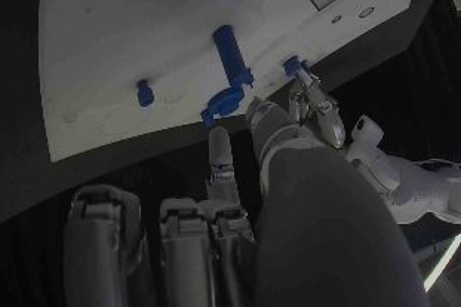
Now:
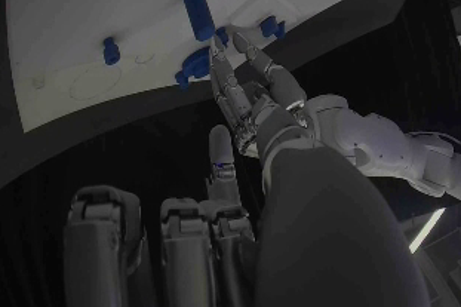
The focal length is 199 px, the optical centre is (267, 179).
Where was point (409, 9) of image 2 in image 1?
[421, 33]
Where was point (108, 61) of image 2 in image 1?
[143, 103]
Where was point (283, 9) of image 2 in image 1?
[306, 49]
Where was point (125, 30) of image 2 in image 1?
[158, 73]
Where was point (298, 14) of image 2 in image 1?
[319, 52]
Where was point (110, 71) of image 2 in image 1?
[140, 110]
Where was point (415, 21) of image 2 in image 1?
[428, 45]
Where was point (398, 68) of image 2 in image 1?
[413, 94]
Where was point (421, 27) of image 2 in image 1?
[434, 50]
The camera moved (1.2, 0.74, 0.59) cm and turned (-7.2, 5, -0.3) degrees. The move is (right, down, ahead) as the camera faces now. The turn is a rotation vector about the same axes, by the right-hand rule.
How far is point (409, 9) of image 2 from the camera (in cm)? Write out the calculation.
Same point in image 1: (421, 33)
Lens distortion: too large to triangulate
Depth by eye ≈ 93.4 cm
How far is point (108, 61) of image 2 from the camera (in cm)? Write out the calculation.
Same point in image 1: (143, 103)
Lens distortion: too large to triangulate
Depth by eye ≈ 11.4 cm
